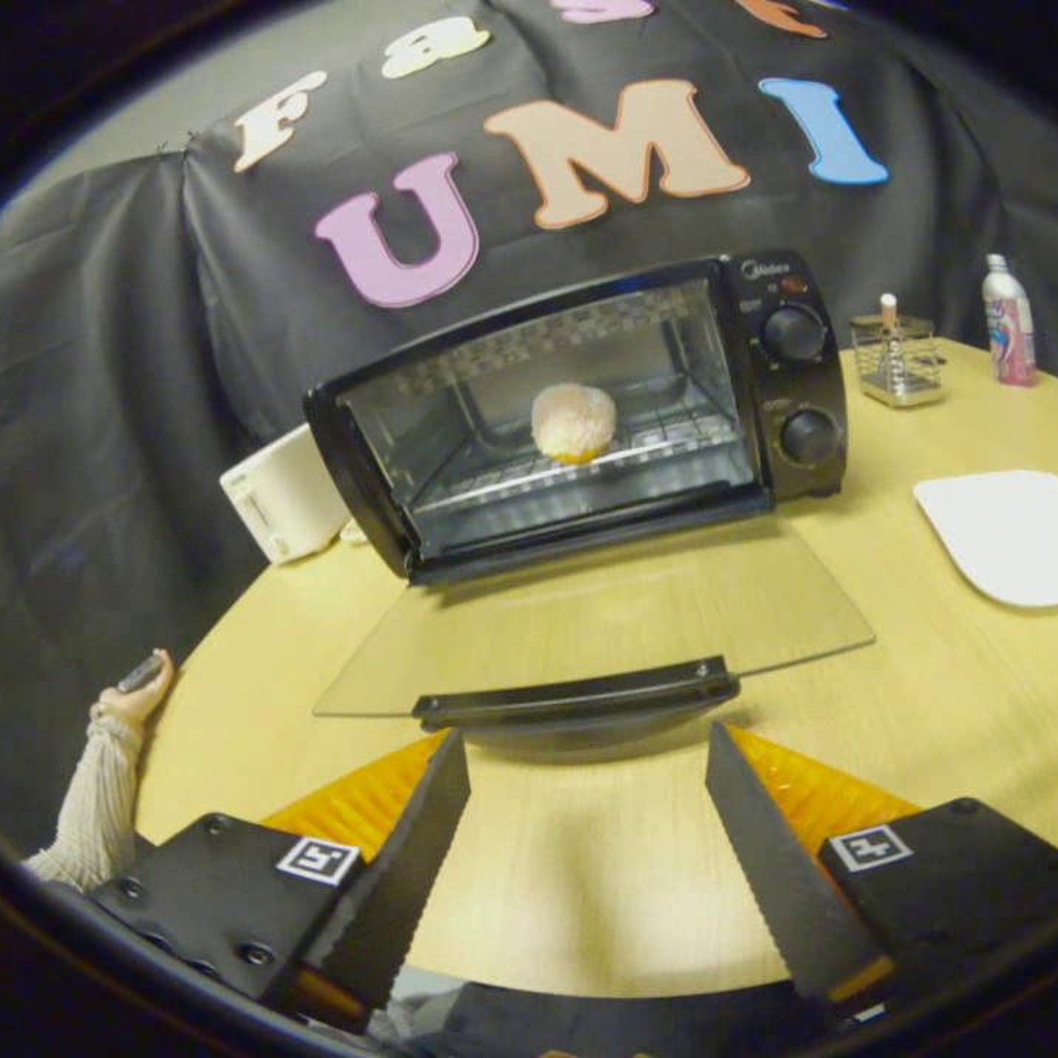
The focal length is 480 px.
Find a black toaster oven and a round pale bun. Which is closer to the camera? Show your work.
Black toaster oven: pixel (798, 382), depth ~ 25.8 cm
Round pale bun: pixel (573, 422), depth ~ 31.1 cm
Compare the depths: 25.8 < 31.1
Closer to the camera: black toaster oven
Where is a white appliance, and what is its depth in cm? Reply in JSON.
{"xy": [284, 492], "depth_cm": 51.6}
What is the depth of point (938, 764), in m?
0.144
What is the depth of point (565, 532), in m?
0.338
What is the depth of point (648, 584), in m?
0.313
